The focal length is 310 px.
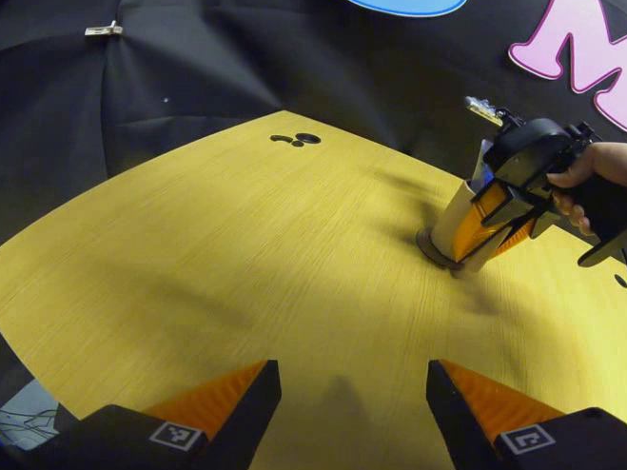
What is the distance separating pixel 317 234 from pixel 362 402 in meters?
0.21

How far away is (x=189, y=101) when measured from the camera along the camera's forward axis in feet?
1.96

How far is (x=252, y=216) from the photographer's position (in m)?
0.35

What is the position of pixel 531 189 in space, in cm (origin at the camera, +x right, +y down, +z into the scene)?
(19.8, -4.8, 22.5)

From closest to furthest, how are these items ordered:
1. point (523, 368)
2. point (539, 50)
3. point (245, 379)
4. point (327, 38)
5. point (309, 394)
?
point (245, 379) < point (309, 394) < point (523, 368) < point (539, 50) < point (327, 38)

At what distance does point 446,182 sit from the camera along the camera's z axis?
23.18 inches

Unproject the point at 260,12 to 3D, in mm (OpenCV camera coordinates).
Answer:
(-136, -523, 471)

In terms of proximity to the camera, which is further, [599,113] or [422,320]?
[599,113]

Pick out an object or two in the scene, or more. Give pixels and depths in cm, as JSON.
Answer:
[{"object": "brown coaster", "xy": [430, 247], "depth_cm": 36.8}]

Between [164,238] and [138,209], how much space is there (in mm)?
63

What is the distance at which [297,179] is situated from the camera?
17.48 inches

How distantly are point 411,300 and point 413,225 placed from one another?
0.16 meters

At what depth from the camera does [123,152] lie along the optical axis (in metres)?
0.59

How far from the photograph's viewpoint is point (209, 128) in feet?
2.16

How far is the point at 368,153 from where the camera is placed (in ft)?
1.96

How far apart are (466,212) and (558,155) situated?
13.2 cm

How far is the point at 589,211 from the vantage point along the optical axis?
0.18 meters
